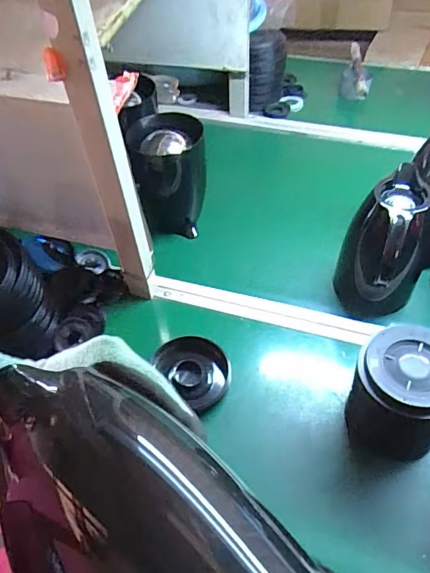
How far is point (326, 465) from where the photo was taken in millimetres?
587

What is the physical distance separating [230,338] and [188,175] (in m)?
0.29

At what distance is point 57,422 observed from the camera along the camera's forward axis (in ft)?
0.80

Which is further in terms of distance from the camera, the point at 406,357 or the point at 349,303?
the point at 349,303

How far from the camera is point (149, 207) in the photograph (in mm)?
864

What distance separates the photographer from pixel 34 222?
2.584ft

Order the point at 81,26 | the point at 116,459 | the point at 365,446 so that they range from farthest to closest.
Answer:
the point at 365,446 > the point at 81,26 > the point at 116,459

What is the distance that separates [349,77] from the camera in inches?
42.76

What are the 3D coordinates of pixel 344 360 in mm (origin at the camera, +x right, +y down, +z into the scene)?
(198, 114, 680)

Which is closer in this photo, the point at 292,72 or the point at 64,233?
the point at 64,233

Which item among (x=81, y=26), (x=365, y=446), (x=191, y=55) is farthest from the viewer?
(x=191, y=55)

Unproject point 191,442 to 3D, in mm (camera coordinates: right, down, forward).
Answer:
(-13, 89, 251)

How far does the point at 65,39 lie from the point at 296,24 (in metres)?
1.26

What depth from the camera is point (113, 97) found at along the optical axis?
1.777ft

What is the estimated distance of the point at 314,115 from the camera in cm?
113.1

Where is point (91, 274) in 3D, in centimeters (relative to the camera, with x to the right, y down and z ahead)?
(-21.6, -2.0, 78.8)

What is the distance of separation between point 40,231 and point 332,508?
0.64 m

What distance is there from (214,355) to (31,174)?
0.39 metres

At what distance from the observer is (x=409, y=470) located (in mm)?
569

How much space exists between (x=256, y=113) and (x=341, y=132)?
7.95 inches

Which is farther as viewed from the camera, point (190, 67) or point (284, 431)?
point (190, 67)

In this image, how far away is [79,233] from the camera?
773mm

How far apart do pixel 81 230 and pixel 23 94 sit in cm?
23.8
